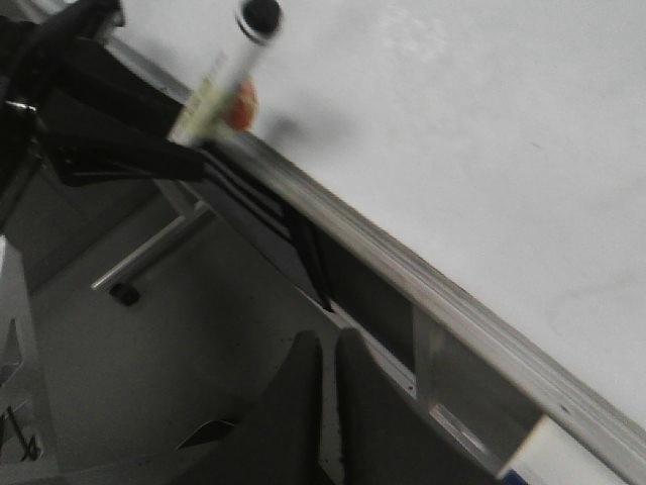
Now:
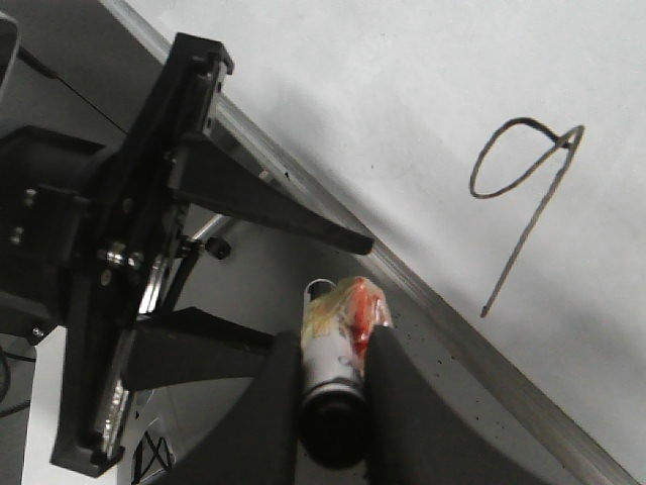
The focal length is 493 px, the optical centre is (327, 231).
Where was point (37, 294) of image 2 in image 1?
out of view
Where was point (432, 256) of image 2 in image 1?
[281, 121]
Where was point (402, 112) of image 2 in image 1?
out of view
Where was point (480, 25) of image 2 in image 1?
out of view
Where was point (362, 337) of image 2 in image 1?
on the gripper
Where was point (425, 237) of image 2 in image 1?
[275, 105]
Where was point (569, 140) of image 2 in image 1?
out of view
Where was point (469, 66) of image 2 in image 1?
out of view
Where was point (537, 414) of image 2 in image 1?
[364, 241]
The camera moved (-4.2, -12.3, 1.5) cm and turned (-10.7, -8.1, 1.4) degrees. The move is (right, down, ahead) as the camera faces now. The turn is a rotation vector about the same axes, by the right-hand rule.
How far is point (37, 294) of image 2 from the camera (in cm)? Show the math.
In image 1: out of view, so can't triangulate
Depth by eye ~ 16.0 cm
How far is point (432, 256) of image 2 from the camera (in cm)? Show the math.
In image 1: (281, 121)
Lens distortion: small
With the camera's turn undone = (281, 121) rotated by (10.7, 8.1, -1.4) degrees = (346, 20)
Disparity in y = 20 - 256 = -236 px
Pixels from centre = 20 - 231 = -211 px
Depth = (focal length * move down - pixels from centre * move ahead) / disparity = (493 * (-12.3) - (-211) * 1.5) / (-236) = (-6063.9 - (-316.5)) / (-236) = -5747.4 / (-236) = 24.4 cm
